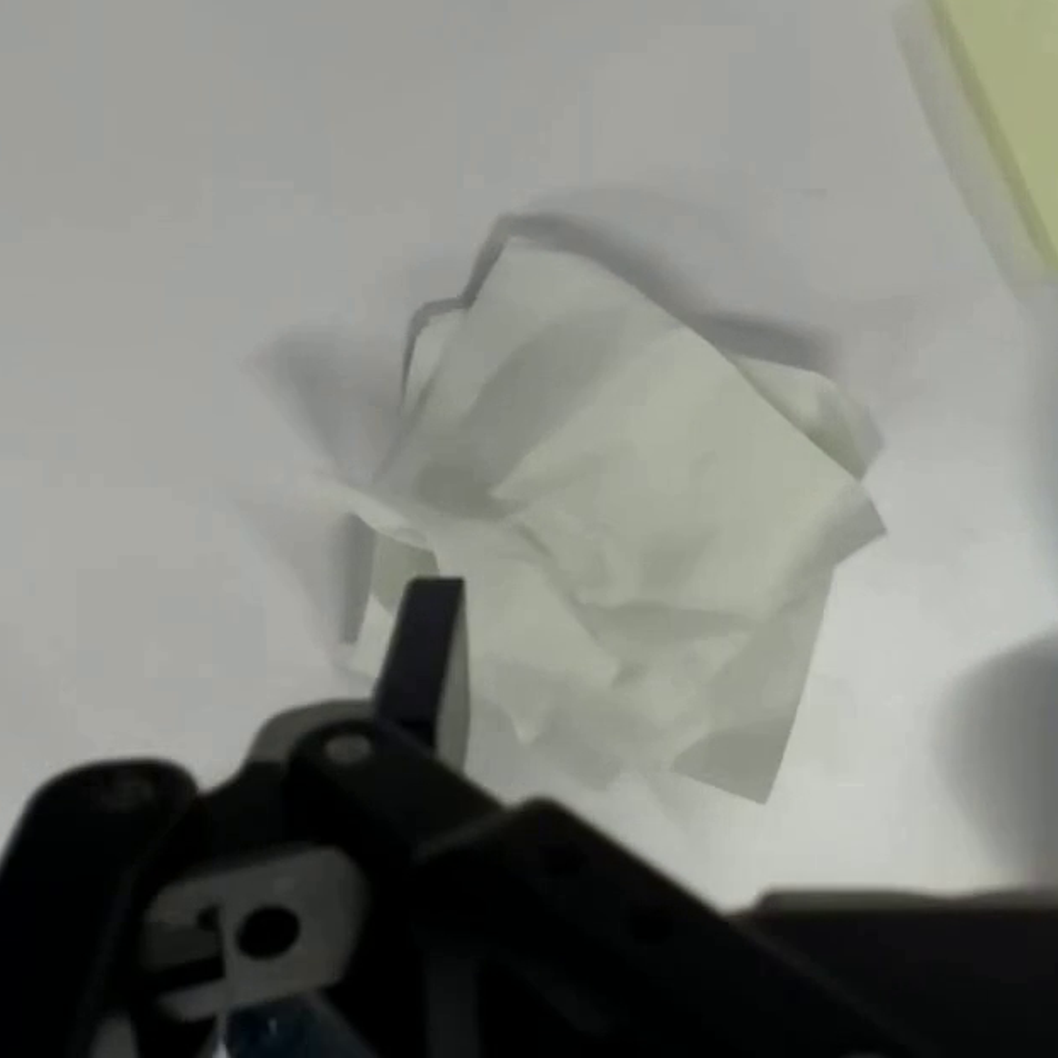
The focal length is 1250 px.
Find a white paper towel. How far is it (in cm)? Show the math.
Pixel: (622, 469)
Endpoints: (401, 434), (819, 615)
Apparent size = sqrt((819 - 401)^2 + (615 - 434)^2) = 456 px
Actual size ≈ 12.6 cm
Depth = focal length * actual size / apparent size = 1250 * 12.6 / 456 = 34.5 cm
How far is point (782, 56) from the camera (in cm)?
29.5
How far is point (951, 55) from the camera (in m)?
0.297
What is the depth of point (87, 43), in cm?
28.7
